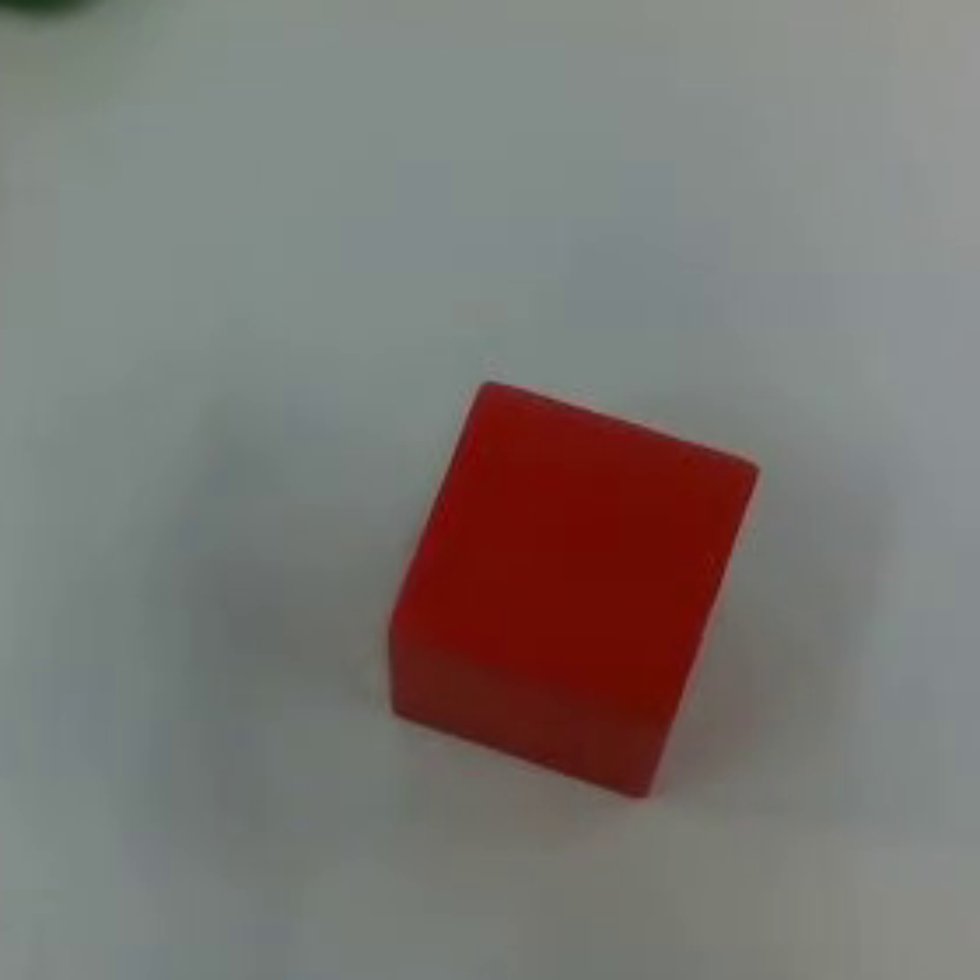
- Not the length, the width: how wide is the red cube?
(A) 0.11 m
(B) 0.07 m
(C) 0.05 m
- C
- How far does the red cube lie from the point of view of this shot?
(A) 0.34 m
(B) 0.73 m
(C) 1.53 m
- A
